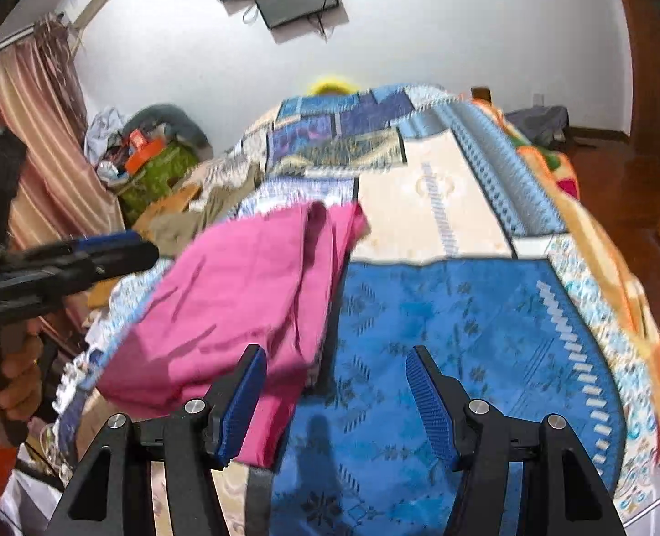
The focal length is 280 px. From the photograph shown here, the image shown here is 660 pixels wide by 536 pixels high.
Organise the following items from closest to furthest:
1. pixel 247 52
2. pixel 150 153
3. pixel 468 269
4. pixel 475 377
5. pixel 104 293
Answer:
1. pixel 475 377
2. pixel 468 269
3. pixel 104 293
4. pixel 247 52
5. pixel 150 153

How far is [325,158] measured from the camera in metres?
0.448

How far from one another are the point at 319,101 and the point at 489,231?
73.9 centimetres

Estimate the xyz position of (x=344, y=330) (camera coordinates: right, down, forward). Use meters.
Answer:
(0.011, 0.046, 0.201)

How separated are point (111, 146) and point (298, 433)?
2230mm

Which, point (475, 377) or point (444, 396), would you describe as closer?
point (444, 396)

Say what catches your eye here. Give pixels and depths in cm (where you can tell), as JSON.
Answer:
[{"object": "bed", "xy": [457, 308], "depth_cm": 20.4}, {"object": "pants", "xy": [234, 299]}]

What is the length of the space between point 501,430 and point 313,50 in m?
1.683

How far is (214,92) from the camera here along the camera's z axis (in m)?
1.394

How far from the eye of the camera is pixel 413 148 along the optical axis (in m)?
0.430

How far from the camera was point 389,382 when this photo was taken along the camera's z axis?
168mm

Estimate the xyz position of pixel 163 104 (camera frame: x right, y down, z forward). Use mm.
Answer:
(-1052, -1049, 1325)

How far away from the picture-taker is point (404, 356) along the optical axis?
0.599 ft

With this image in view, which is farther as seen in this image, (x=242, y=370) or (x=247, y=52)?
(x=247, y=52)

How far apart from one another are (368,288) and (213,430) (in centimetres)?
18.4

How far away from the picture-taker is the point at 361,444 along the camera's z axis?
0.436 ft

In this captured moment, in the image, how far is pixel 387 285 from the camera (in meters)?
0.234

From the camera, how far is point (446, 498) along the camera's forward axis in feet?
0.318
